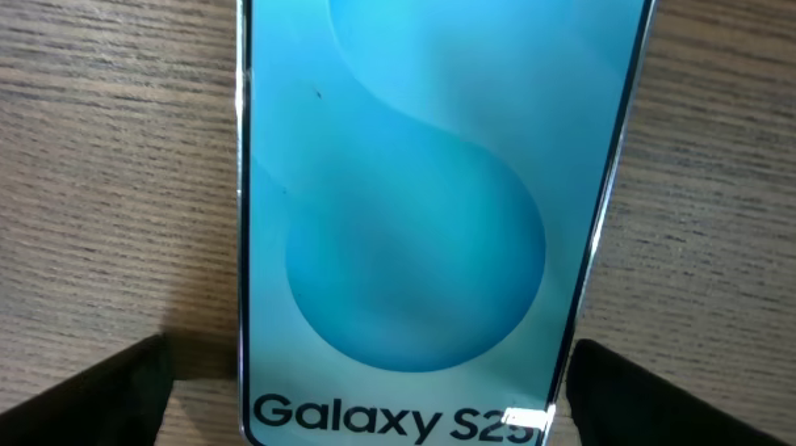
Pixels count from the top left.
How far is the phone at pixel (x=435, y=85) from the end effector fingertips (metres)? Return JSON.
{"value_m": 0.060}
